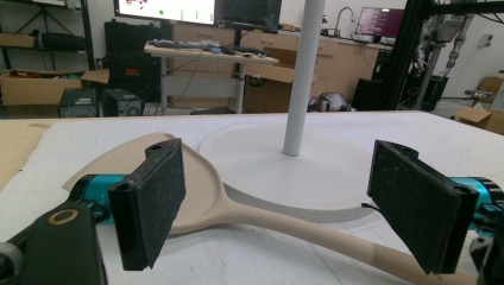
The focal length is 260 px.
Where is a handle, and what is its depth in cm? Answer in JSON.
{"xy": [396, 263], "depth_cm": 15.4}
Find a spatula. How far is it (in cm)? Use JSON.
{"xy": [208, 209], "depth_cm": 19.9}
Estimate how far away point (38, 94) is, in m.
1.898
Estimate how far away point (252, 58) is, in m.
1.525
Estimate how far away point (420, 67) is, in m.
3.274
